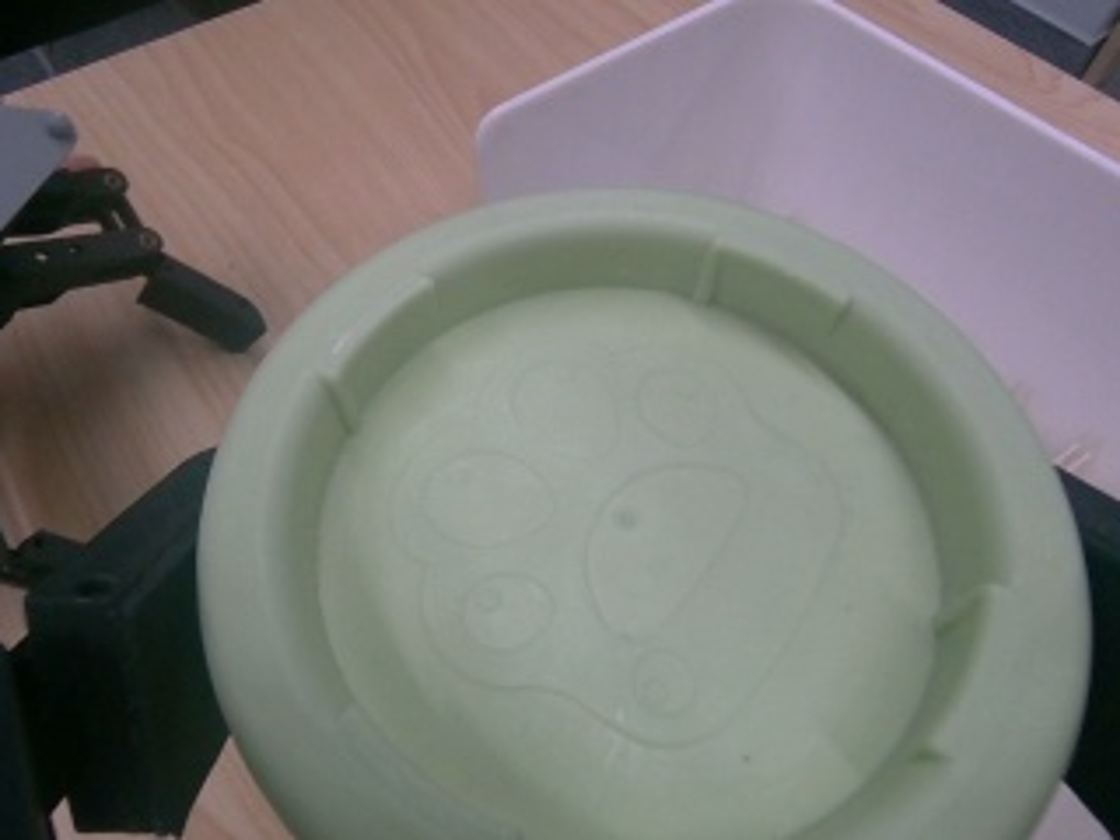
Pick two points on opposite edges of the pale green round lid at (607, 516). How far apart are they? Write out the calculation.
Physical size ≈ 7.5 cm
Edge pixels: (208, 516), (1069, 516)
Size in pixels = 1069 − 208 = 861 px
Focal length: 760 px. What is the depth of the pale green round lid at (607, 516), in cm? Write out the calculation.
Distance = focal length × physical size / size in pixels = 760 × 7.5 / 861 = 6.6 cm
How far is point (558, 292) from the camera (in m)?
0.085
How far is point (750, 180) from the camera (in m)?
0.296
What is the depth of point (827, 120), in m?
0.260
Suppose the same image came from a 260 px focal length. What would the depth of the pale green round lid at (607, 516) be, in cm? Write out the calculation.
Distance = focal length × physical size / size in pixels = 260 × 7.5 / 861 = 2.3 cm
